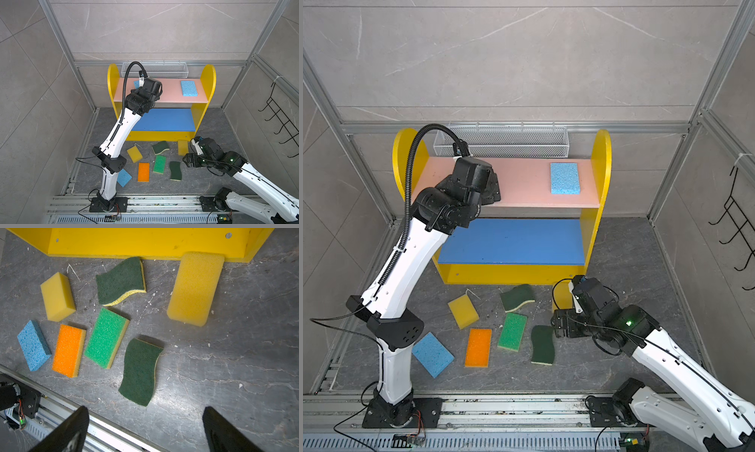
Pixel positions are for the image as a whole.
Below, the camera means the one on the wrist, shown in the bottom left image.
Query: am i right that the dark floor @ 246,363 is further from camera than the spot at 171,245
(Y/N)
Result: N
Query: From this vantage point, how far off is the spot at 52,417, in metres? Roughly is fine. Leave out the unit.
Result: 0.34
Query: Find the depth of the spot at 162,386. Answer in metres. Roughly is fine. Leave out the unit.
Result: 0.25
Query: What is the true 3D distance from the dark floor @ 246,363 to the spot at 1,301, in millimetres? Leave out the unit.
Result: 749
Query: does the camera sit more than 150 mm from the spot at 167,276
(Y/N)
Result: Y
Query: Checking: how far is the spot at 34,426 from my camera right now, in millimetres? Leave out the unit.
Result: 351
